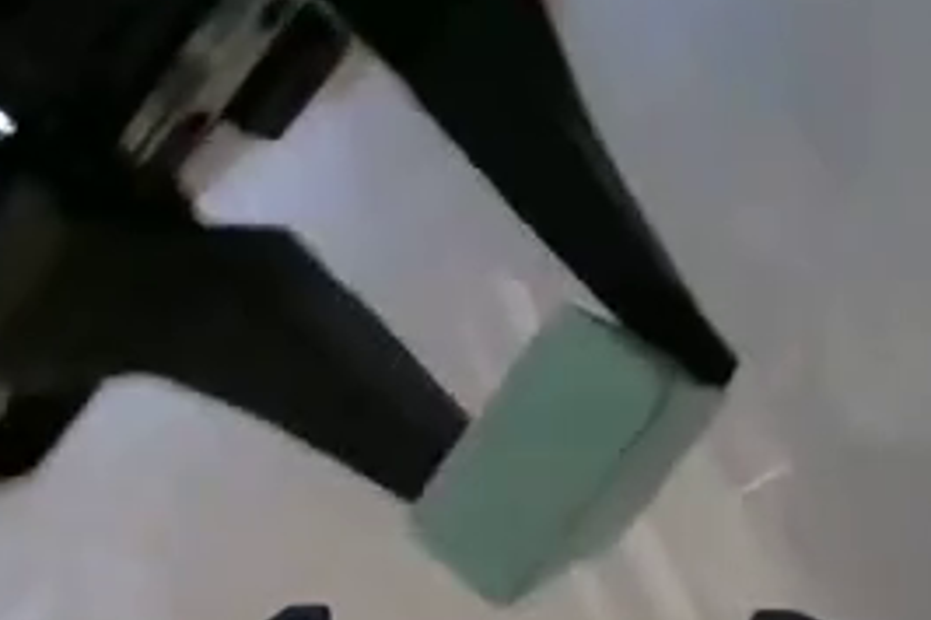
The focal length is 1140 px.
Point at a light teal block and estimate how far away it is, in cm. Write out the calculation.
Position in the image: (593, 422)
Edge pixels: (470, 582), (647, 347)
Size in pixels = √((647 - 470)² + (582 - 347)²) = 294 px
True size ≈ 3.3 cm
Depth = focal length · true size / size in pixels = 1140 · 3.3 / 294 = 12.8 cm
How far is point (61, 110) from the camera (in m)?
0.150
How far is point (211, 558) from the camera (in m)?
0.421
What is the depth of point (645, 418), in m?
0.124
